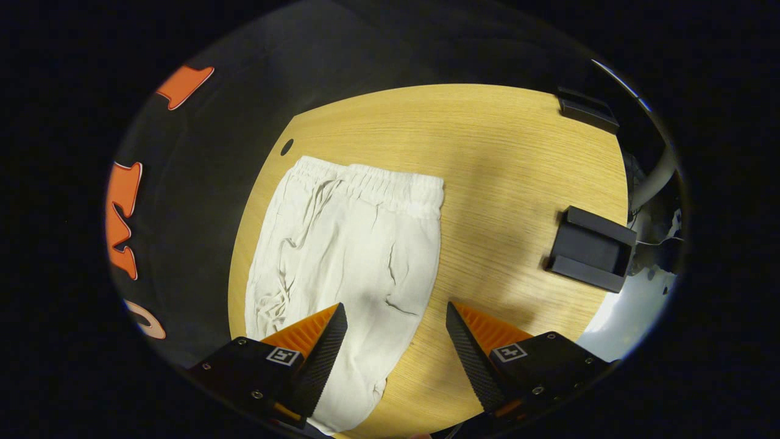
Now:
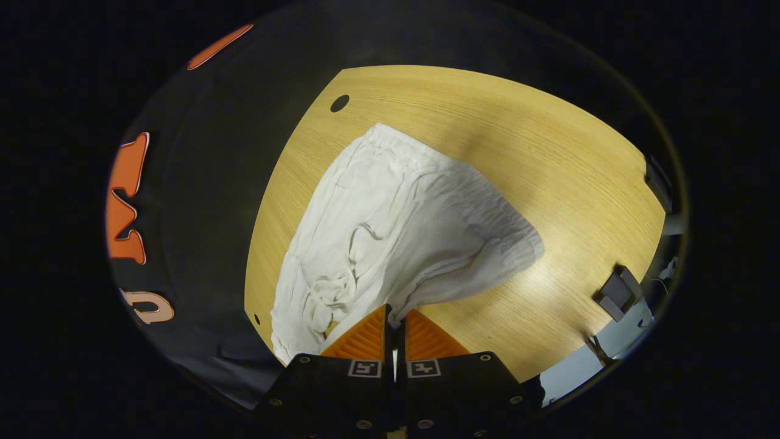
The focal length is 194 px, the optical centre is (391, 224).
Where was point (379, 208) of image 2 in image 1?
[297, 222]
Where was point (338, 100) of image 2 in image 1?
[286, 145]
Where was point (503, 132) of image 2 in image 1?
[389, 130]
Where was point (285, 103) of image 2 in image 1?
[247, 152]
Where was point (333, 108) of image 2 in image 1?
[282, 152]
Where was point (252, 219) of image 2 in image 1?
[229, 258]
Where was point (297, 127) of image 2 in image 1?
[260, 174]
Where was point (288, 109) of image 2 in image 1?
[251, 158]
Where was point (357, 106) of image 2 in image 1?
[296, 147]
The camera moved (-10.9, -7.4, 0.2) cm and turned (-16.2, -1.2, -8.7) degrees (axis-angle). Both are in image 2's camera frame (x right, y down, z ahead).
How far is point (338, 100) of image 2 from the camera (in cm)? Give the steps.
In image 1: (286, 145)
Lens distortion: too large to triangulate
Estimated depth ≈ 35.2 cm
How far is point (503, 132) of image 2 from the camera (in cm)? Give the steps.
In image 1: (389, 130)
Lens distortion: too large to triangulate
Estimated depth ≈ 18.4 cm
